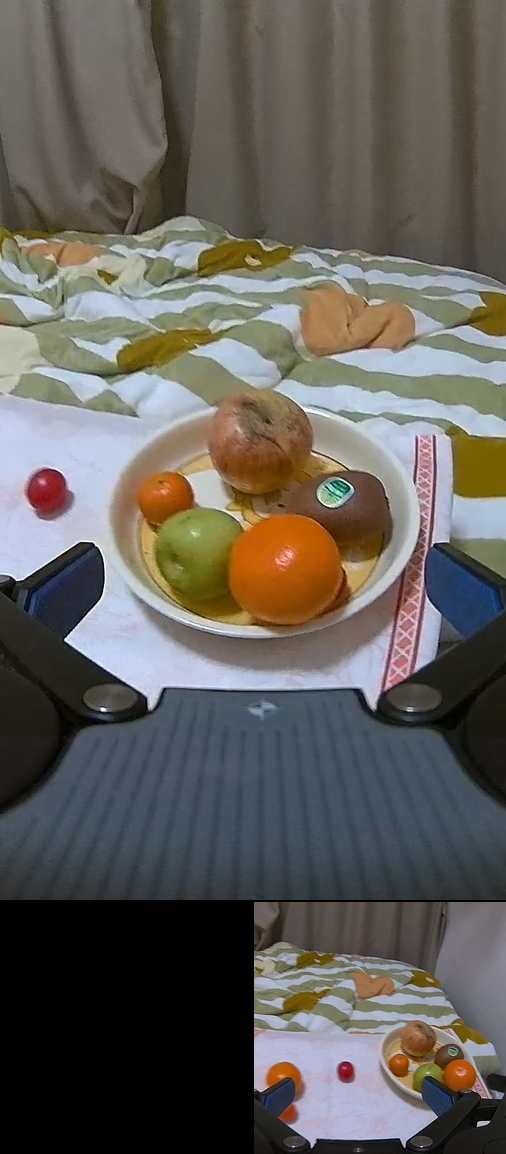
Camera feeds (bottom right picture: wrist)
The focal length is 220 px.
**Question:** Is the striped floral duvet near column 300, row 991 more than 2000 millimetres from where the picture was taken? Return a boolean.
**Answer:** false

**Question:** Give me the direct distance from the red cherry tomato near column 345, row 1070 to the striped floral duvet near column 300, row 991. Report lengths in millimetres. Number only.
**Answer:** 664

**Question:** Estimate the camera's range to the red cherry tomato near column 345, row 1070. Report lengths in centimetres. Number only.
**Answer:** 35.6

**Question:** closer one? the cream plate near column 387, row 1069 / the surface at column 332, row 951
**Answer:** cream plate near column 387, row 1069

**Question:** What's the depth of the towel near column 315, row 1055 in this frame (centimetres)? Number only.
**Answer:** 39.5

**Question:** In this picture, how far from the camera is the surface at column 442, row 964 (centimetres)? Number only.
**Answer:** 137.9

